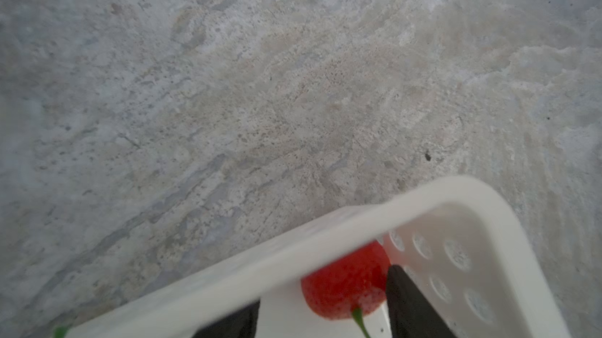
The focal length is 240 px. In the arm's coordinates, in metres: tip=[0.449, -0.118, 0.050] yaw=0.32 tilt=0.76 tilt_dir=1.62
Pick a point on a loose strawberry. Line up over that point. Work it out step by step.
Loose strawberry: pixel (343, 285)
Spot straight below the gripper: (323, 273)
Gap right in the image ≈ 0.007 m
Gap up in the image ≈ -0.003 m
Image right, in the arm's axes = (cos(yaw), sin(yaw)) = (cos(0.32), sin(0.32)) = (0.949, 0.315)
Image up, in the arm's axes = (-sin(yaw), cos(yaw)) = (-0.315, 0.949)
Move = gap right × image right + gap up × image up = 0.007 × (0.949, 0.315) + (-0.003) × (-0.315, 0.949) = (0.008, -0.001) m
Goal = tip + move = (0.449, -0.118) + (0.008, -0.001) = (0.457, -0.119) m
Length of the move = √(0.008² + (-0.001)²) = 0.008 m
Lined up to begin with (within 0.02 m)? 0.008 < 0.02, so yes
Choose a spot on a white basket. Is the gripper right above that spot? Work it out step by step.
White basket: pixel (321, 240)
Spot straight below the gripper: (323, 273)
Gap right in the image ≈ -0.012 m
Gap up in the image ≈ 0.018 m
Image right, in the arm's axes = (cos(yaw), sin(yaw)) = (cos(0.32), sin(0.32)) = (0.949, 0.315)
Image up, in the arm's axes = (-sin(yaw), cos(yaw)) = (-0.315, 0.949)
Move = gap right × image right + gap up × image up = -0.012 × (0.949, 0.315) + 0.018 × (-0.315, 0.949) = (-0.017, 0.013) m
Goal = tip + move = (0.449, -0.118) + (-0.017, 0.013) = (0.432, -0.105) m
Length of the move = √((-0.017)² + 0.013²) = 0.021 m
Lined up (within 0.02 m)? 0.021 ≥ 0.02, so no
